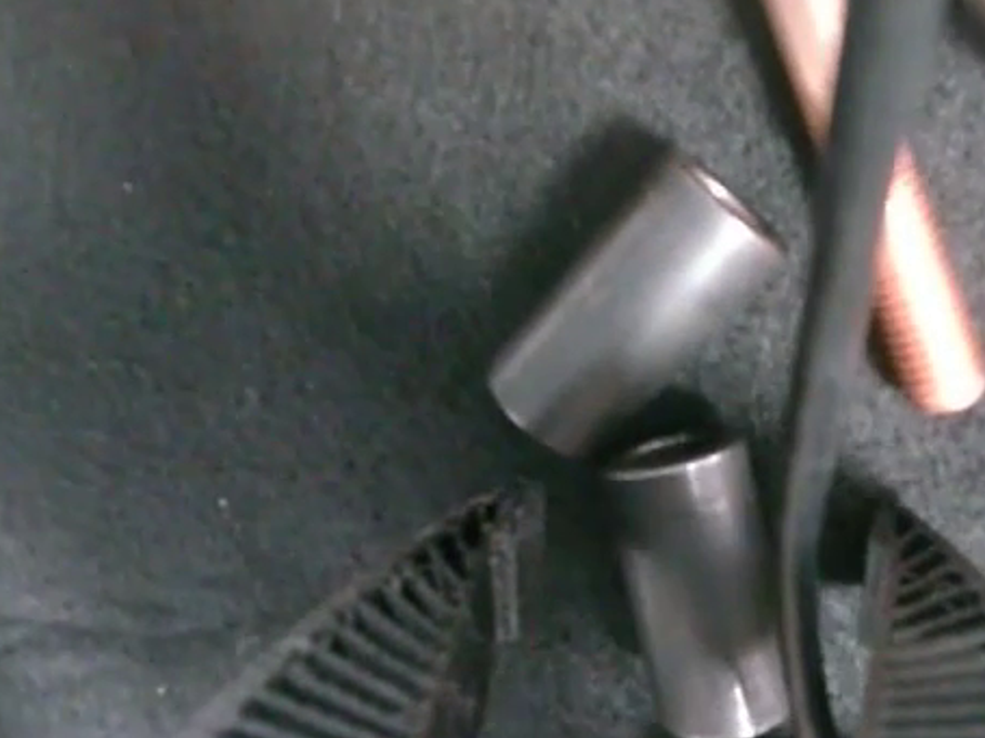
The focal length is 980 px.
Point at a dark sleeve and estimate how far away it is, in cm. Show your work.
Location: (702, 604)
Endpoints: (634, 603), (766, 579)
Span in pixels = √((766 − 634)² + (603 − 579)²) = 134 px
True span ≈ 1.7 cm
Depth = focal length × true span ÷ span in pixels = 980 × 1.7 ÷ 134 = 12.4 cm
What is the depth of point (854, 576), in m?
0.133
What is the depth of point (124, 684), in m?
0.185
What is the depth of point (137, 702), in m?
0.185
